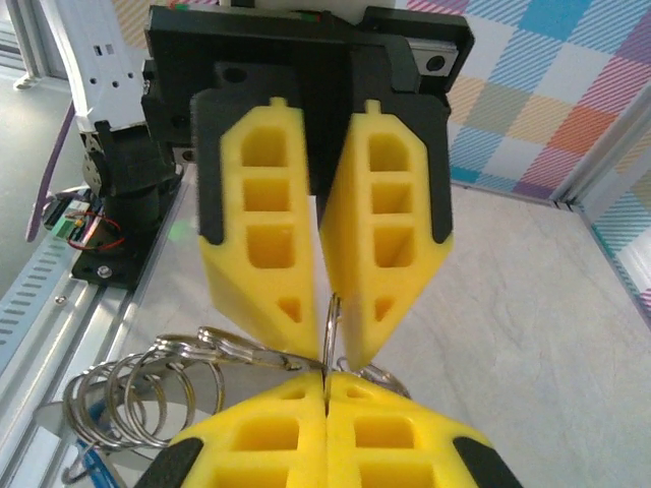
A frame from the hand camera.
What's the depth to point (440, 353)?
=> 47.8 centimeters.
How much distance separates the camera from point (68, 100)?
=> 63.5 centimeters.
How far does point (16, 188) lie from the point of view of this shot?
=> 49.5 centimeters.
Find the distance between point (587, 56) and the camera.
=> 64.2 centimeters.
Report the depth value at point (204, 109).
=> 9.6 centimeters.
Please report the distance between the lens and point (265, 319).
=> 9.0 centimeters.
